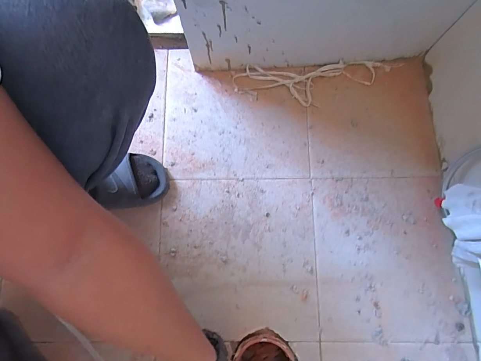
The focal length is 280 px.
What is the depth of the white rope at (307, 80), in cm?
59.1
